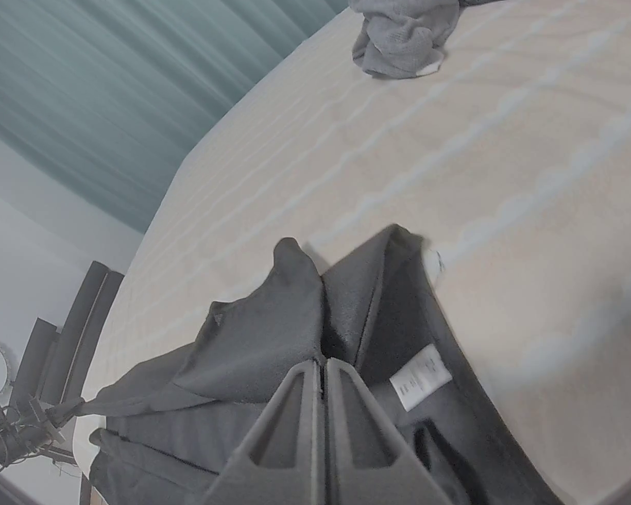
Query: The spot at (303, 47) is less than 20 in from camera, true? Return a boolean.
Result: False
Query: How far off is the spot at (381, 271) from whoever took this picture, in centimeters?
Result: About 14.4 cm.
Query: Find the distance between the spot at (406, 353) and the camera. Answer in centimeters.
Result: About 13.0 cm.
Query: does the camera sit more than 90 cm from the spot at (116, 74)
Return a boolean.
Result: True
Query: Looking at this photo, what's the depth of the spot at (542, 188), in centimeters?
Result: About 12.4 cm.
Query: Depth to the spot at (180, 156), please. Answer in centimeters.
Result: About 167.1 cm.
